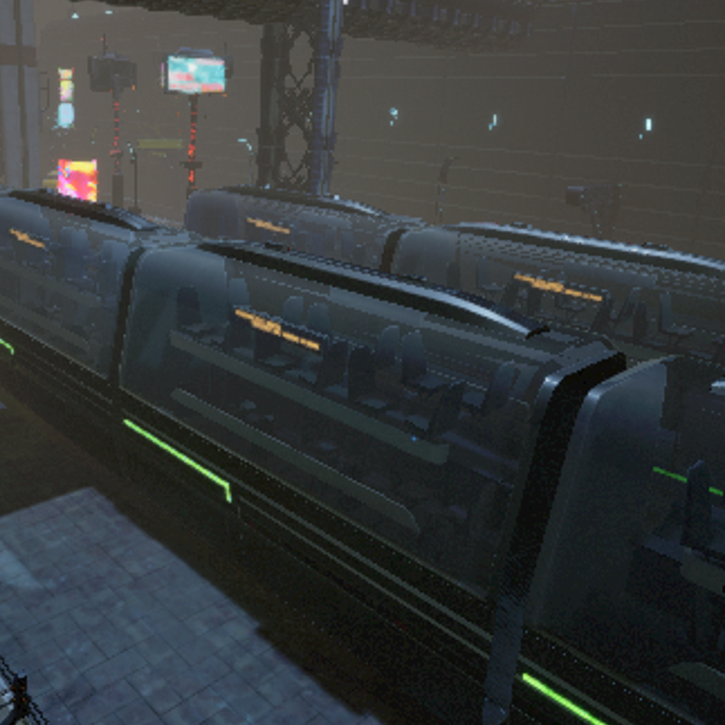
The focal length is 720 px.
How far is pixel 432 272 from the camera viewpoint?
18.5m

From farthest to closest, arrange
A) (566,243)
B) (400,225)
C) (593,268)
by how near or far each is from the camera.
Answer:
(400,225) > (593,268) > (566,243)

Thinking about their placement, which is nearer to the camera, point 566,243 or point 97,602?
point 97,602

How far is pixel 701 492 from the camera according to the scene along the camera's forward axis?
25.5 ft

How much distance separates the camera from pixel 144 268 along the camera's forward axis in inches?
502

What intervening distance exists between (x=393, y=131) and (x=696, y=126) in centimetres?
1409

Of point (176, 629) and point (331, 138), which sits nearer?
point (176, 629)

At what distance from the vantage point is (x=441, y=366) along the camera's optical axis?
16751 mm

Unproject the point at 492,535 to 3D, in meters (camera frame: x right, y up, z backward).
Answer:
(1.83, -2.55, -11.42)

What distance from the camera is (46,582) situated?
11.1 metres

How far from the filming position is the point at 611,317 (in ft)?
52.4

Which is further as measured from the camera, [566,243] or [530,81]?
[530,81]

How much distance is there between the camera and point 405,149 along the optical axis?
122 ft

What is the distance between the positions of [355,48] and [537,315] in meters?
27.5

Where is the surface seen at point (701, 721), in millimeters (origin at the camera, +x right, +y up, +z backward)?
(3010, -3277, -7471)

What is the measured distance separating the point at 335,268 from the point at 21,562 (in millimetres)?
7173

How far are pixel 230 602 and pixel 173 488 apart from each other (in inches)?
98.0

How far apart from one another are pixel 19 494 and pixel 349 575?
7237mm

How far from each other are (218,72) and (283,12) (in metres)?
7.81

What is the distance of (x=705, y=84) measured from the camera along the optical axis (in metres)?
28.6

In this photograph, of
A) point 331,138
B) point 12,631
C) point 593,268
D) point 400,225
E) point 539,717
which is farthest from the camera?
point 400,225

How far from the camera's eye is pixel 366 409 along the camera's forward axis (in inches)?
394

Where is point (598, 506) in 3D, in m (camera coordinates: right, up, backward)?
(2.54, -1.58, -8.77)
